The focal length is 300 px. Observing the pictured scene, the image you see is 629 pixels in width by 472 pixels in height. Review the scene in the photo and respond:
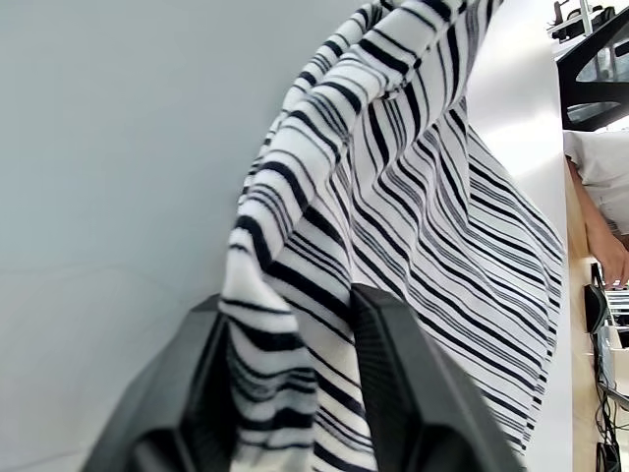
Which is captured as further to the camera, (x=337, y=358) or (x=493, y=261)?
(x=493, y=261)

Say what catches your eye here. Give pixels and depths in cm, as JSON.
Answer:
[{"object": "striped cloth", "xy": [296, 256], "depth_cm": 8.9}]

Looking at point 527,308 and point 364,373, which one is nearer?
point 364,373

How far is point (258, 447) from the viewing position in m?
0.071

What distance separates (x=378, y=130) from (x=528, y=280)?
165 millimetres

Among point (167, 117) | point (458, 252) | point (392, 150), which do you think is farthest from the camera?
point (458, 252)

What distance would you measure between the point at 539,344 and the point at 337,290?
0.196 m

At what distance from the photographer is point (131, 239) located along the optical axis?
0.078 metres

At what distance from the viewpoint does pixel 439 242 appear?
6.41 inches

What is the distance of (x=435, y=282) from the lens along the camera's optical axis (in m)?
0.160

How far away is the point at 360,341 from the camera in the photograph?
0.078m

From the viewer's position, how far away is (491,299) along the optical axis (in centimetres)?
18.4

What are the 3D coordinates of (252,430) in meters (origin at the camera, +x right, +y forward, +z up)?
(-0.014, 0.069, -0.040)

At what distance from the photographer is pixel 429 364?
6.3 cm

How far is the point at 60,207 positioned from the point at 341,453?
107 mm

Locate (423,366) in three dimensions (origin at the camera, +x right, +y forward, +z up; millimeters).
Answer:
(23, 63, -23)

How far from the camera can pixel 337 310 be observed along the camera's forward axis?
0.092m

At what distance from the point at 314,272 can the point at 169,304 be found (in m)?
0.040
